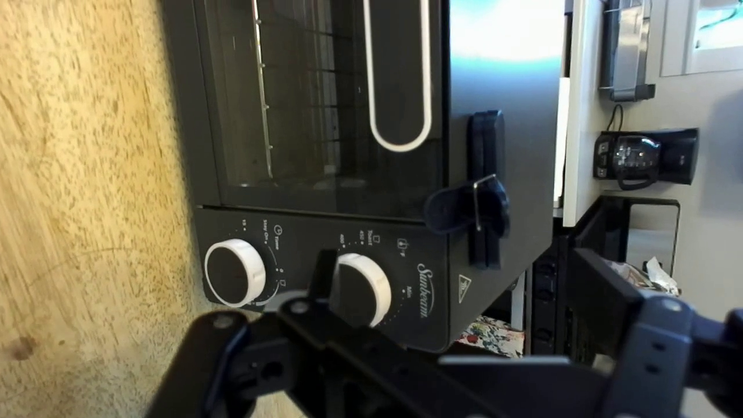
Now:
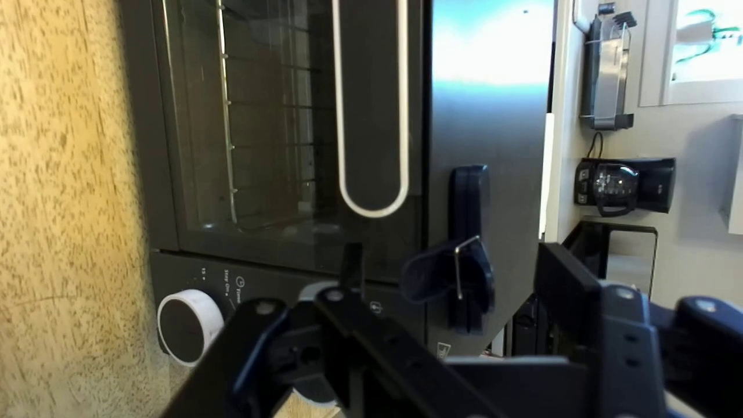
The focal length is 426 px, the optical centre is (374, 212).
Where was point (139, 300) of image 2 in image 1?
[185, 255]
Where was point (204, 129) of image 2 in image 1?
[240, 92]
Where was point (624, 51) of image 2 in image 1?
[645, 19]
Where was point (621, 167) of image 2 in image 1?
[642, 139]
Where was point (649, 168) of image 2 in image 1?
[671, 139]
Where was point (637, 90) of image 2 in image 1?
[658, 59]
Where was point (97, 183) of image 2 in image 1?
[145, 146]
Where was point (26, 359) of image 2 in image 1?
[93, 303]
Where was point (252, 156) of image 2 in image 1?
[285, 114]
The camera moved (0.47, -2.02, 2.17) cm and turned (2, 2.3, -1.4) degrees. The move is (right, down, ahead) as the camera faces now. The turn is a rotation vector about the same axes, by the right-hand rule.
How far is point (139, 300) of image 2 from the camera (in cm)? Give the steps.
Same point in image 1: (185, 255)
Lens distortion: small
Without the rotation = (185, 255) rotated by (-2, -2.3, 1.4) degrees = (162, 266)
Parallax in y = 266 - 300 = -34 px
Pixels from centre = 266 - 212 = 54 px
Depth = (focal length * move down - pixels from centre * move ahead) / parallax = (426 * (-2.02) - 54 * 2.17) / (-34) = (-860.52 - 117.18) / (-34) = -977.7 / (-34) = 28.8 cm
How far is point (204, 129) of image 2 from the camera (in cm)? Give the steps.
Same point in image 1: (240, 92)
Lens distortion: small
Without the rotation = (240, 92) rotated by (-2, -2.3, 1.4) degrees = (225, 103)
Parallax in y = 103 - 129 = -26 px
Pixels from centre = 103 - 212 = -109 px
Depth = (focal length * move down - pixels from centre * move ahead) / parallax = (426 * (-2.02) - (-109) * 2.17) / (-26) = (-860.52 - (-236.53)) / (-26) = -623.99 / (-26) = 24.0 cm
